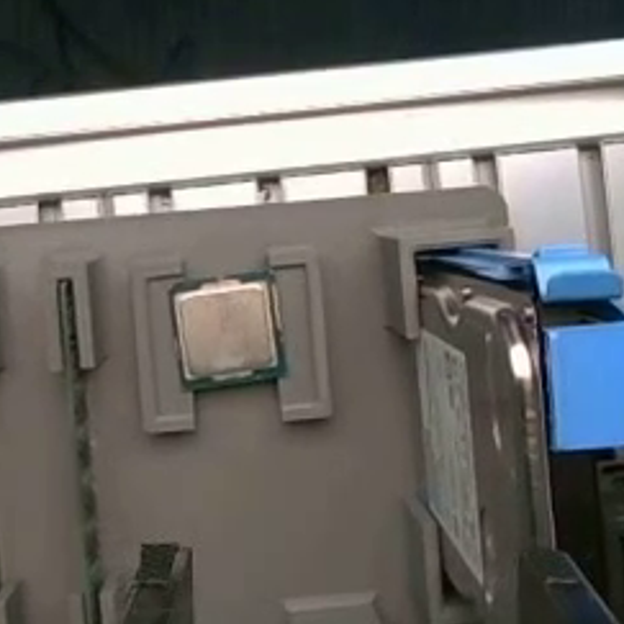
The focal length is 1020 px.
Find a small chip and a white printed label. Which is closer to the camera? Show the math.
Small chip: at (224, 317), depth ≈ 34.8 cm
White printed label: at (442, 368), depth ≈ 29.8 cm
Comparison: 29.8 < 34.8
Closer to the camera: white printed label
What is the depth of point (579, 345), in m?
0.213
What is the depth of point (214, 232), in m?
0.361
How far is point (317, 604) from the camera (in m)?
0.358
